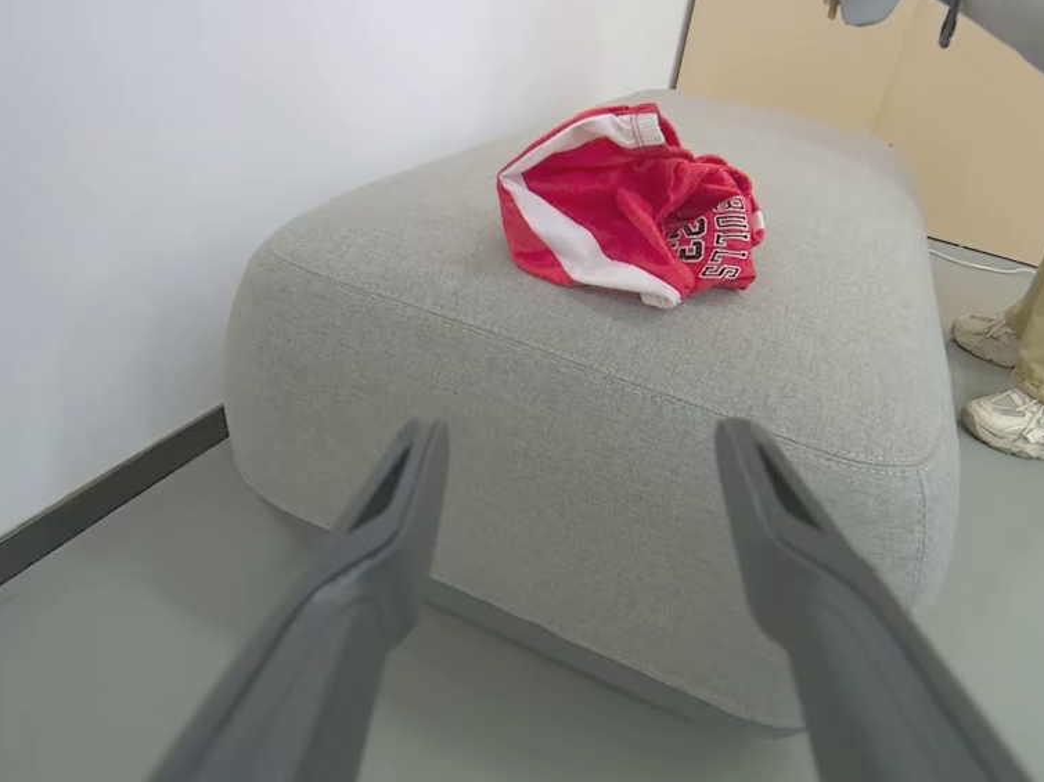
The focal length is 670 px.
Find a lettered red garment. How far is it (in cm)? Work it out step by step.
Pixel: (629, 213)
Edge pixels: (509, 241), (747, 178)
Apparent size = sqrt((747 - 509)**2 + (241 - 178)**2) = 246 px
Real size ~ 17.6 cm
Distance = focal length * real size / apparent size = 670 * 17.6 / 246 = 47.9 cm
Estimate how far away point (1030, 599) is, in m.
0.797
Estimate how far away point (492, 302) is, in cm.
46.4
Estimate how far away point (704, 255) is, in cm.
47.0
